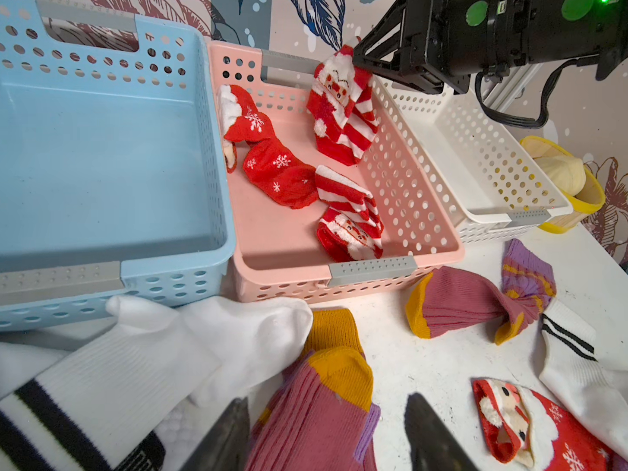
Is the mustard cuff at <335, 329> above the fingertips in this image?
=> Yes
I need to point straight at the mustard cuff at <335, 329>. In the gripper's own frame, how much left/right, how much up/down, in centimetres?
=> Right 1.0cm; down 10.1cm
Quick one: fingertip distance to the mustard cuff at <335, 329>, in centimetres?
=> Approx. 17.7cm
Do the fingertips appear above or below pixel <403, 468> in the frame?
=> Above
